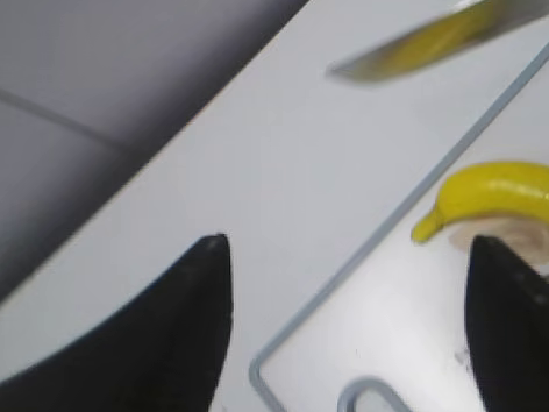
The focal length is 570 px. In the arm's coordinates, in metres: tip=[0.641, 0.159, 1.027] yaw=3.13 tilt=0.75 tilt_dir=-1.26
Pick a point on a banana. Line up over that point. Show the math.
Banana: at (537, 191)
Going straight down, the gripper lands at: (461, 318)
Gap right in the image ≈ 0.050 m
Gap up in the image ≈ 0.071 m
Image right, in the arm's axes = (cos(yaw), sin(yaw)) = (cos(3.13), sin(3.13)) = (-1.000, 0.012)
Image up, in the arm's axes = (-sin(yaw), cos(yaw)) = (-0.012, -1.000)
Move = gap right × image right + gap up × image up = 0.050 × (-1.000, 0.012) + 0.071 × (-0.012, -1.000) = (-0.051, -0.070) m
Target = tip + move = (0.641, 0.159) + (-0.051, -0.070) = (0.590, 0.089) m
Length of the move = √((-0.051)² + (-0.070)²) = 0.087 m
Lined up before moving (within 0.02 m)? 0.087 ≥ 0.02, so no
